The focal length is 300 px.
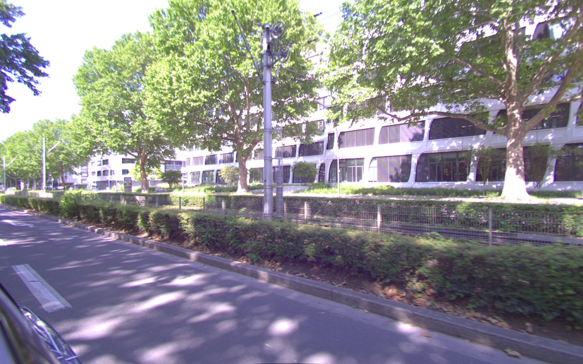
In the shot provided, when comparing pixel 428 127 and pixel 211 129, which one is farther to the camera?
pixel 211 129

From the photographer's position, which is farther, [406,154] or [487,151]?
[406,154]

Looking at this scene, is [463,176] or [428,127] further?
[463,176]

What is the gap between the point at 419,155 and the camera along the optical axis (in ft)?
109

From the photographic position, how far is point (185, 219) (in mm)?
7124

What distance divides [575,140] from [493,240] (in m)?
26.3

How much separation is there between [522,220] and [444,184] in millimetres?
20221

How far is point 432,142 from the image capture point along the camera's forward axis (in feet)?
106

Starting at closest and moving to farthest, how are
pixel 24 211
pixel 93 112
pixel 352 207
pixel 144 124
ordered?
pixel 352 207
pixel 24 211
pixel 93 112
pixel 144 124

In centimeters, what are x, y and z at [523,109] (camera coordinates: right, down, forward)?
(1465, -429, 1876)

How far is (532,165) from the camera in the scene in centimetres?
2312

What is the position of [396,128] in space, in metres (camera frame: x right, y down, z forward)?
(12.59, -5.88, 34.99)

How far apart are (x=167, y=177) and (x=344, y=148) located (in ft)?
110

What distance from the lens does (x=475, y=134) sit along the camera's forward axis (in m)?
29.6

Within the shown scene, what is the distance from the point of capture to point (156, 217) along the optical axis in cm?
878

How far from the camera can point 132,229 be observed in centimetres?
977

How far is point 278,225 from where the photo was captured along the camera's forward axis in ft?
34.1

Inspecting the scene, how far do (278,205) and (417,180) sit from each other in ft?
89.8

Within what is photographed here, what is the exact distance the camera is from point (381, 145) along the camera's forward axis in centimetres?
3604

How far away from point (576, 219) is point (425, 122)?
87.8 feet

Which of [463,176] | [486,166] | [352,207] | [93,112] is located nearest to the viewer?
[352,207]

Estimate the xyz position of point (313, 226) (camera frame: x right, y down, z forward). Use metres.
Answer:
(0.90, 1.49, 10.23)

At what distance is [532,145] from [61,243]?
1137 inches
